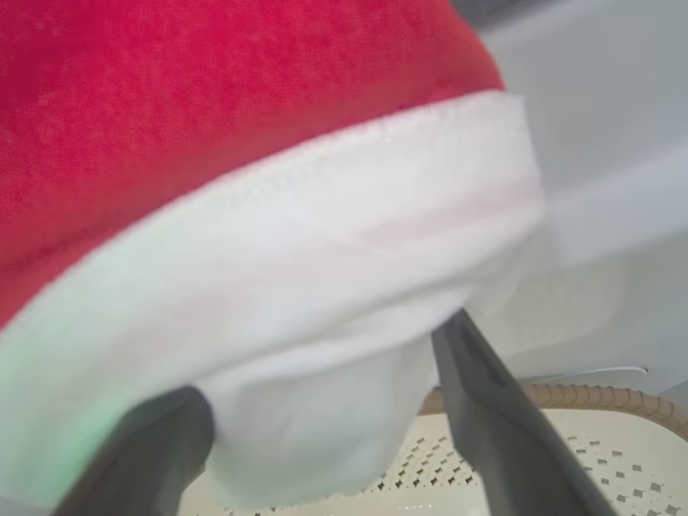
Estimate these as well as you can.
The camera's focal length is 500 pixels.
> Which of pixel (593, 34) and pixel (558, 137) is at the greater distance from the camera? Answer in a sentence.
Pixel (558, 137) is deeper.
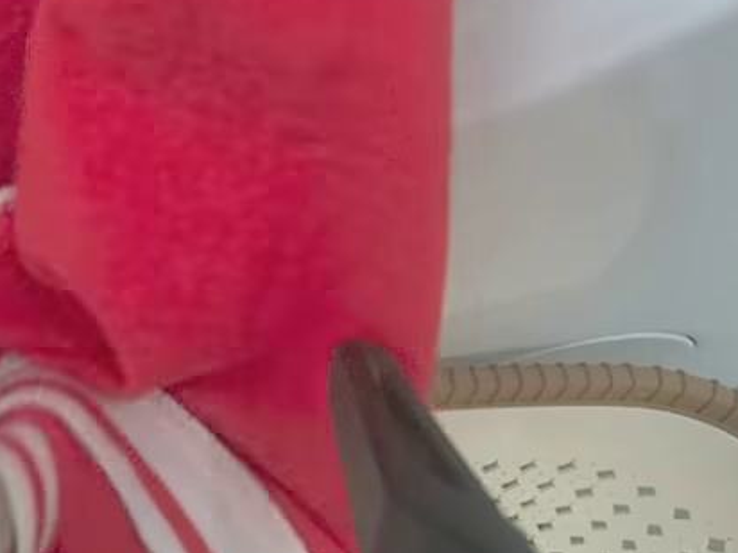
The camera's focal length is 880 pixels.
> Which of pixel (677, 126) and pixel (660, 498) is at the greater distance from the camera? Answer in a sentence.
Pixel (660, 498) is deeper.
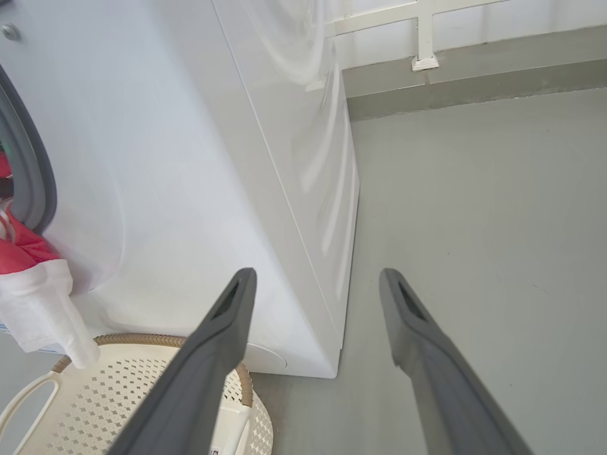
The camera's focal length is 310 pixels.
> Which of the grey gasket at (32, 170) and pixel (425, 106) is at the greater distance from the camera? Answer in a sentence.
Pixel (425, 106) is deeper.
